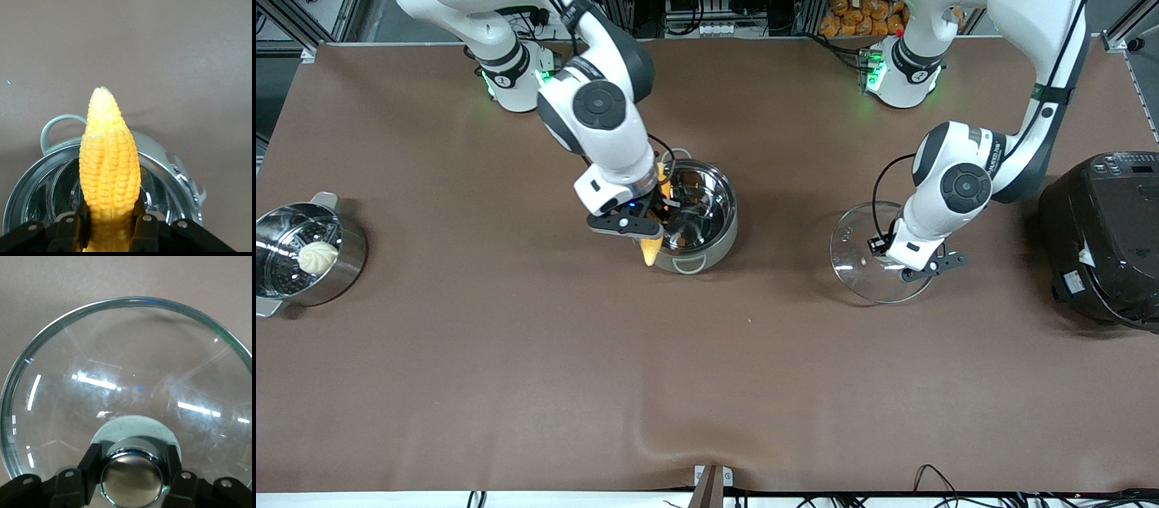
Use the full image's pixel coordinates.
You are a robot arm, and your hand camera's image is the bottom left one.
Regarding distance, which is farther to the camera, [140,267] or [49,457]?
[49,457]

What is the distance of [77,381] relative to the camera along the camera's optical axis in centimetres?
25.0

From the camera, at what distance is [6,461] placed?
0.208m

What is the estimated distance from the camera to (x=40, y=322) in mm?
257

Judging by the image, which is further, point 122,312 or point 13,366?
point 122,312

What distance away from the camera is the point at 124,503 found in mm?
140

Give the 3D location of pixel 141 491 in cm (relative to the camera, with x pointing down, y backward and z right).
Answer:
(6.8, -13.7, 1.0)

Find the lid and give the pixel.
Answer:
[133,384]

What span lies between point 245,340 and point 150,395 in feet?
0.383

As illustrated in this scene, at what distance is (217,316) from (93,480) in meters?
0.191

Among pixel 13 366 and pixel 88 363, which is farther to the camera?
pixel 88 363

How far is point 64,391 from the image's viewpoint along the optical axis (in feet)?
0.827

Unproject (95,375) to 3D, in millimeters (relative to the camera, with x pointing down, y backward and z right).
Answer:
(-7, -248, -33)

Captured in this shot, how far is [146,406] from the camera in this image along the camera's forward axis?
9.81 inches

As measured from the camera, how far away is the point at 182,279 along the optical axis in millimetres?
218

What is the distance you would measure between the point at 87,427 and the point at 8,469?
0.271 feet

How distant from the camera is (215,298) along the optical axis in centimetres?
21.6

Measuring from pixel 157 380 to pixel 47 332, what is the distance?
0.120 meters
